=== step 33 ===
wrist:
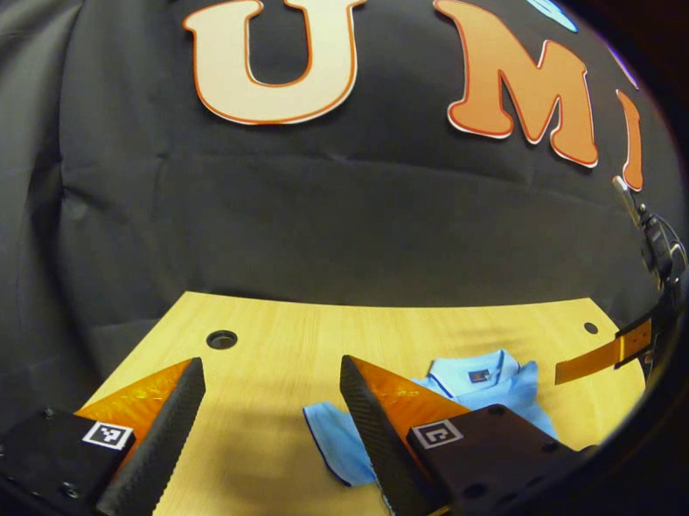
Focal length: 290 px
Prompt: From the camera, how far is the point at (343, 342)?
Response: ~47.2 cm

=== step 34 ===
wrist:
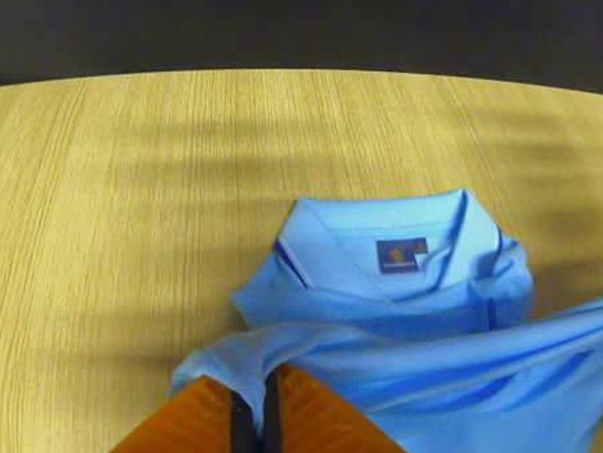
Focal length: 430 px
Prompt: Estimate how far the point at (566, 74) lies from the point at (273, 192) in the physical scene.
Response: ~42.0 cm

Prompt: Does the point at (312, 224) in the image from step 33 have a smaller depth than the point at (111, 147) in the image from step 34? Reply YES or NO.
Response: NO

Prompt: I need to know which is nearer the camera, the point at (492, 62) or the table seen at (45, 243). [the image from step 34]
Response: The table seen at (45, 243)

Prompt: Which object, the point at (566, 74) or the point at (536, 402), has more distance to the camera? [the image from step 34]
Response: The point at (566, 74)

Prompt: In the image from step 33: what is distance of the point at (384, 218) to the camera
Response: ~45.7 cm

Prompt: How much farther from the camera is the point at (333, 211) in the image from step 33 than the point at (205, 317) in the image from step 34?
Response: 17.0 cm

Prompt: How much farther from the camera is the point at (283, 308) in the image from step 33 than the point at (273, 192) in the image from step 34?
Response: 20.6 cm

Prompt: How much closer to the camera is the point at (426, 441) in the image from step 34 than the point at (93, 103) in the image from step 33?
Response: 4.3 cm

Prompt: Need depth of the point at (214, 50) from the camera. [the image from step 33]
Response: ~29.4 cm

